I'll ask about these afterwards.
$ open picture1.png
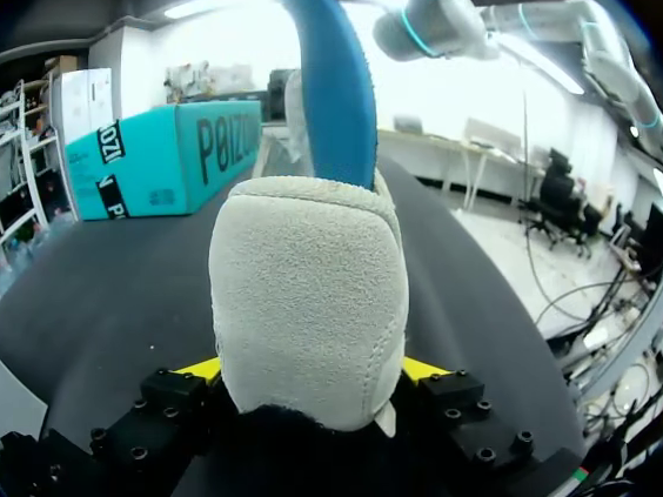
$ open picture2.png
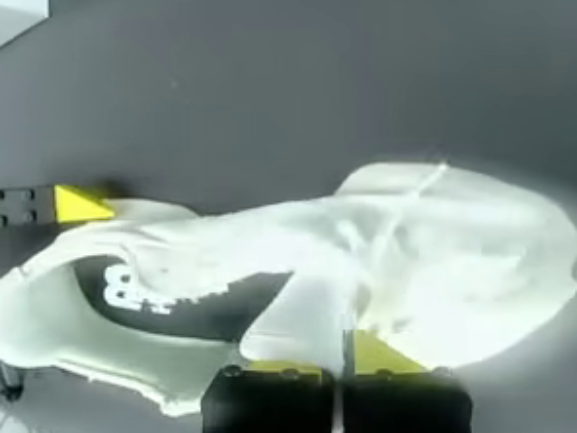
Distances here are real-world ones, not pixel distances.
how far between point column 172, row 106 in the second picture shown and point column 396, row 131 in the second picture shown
130 mm
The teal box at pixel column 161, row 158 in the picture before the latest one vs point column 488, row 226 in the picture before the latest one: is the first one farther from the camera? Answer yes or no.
No
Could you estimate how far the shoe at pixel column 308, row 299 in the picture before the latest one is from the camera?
60 mm
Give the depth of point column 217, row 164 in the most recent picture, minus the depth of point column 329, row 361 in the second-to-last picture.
172 mm
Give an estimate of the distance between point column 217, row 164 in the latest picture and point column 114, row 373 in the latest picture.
128 mm
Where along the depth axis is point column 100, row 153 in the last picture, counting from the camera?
252 mm
